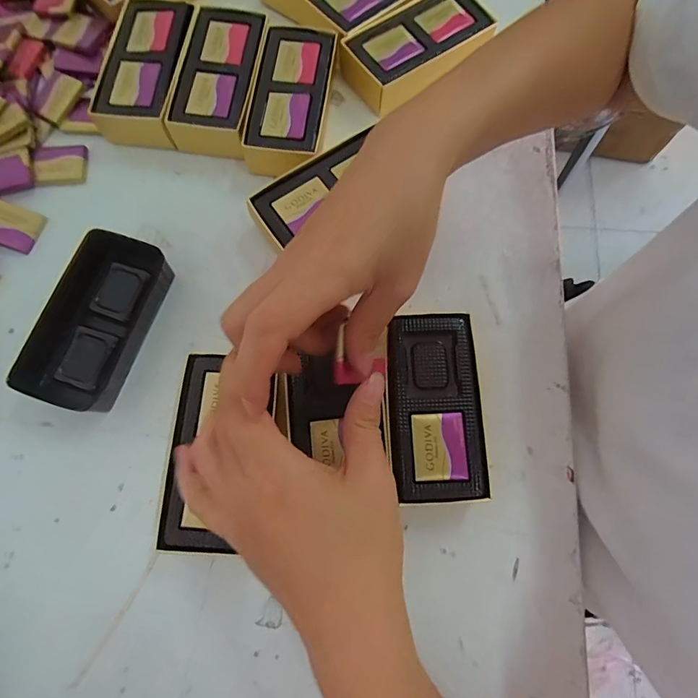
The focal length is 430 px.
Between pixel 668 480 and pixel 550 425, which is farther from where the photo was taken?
pixel 550 425

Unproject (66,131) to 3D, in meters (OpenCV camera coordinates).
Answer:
(-0.224, -0.172, 0.342)

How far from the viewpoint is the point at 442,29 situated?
33.4 centimetres

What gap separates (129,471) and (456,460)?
20.7cm

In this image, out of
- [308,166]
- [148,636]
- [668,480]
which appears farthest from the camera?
[308,166]

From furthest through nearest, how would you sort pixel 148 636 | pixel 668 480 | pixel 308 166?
pixel 308 166 → pixel 148 636 → pixel 668 480

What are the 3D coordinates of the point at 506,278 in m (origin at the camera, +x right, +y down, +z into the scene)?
(0.116, -0.052, 0.317)

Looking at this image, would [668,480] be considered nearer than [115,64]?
Yes

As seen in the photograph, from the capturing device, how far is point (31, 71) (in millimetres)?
349

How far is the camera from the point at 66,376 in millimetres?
279

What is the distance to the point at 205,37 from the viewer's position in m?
0.33

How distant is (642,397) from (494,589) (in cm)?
14.3

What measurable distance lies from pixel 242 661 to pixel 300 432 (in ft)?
0.45

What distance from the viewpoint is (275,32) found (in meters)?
0.33

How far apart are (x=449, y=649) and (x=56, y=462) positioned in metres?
0.27

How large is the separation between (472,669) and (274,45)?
1.467 feet

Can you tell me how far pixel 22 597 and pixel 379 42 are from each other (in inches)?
17.72

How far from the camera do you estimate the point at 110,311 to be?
0.957ft

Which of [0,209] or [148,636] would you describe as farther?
[0,209]

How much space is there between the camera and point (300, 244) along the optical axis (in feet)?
0.60

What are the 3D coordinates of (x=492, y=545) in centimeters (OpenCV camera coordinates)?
(9.0, 12.3, 27.0)

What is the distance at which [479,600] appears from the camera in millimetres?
261

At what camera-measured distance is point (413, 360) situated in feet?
0.90
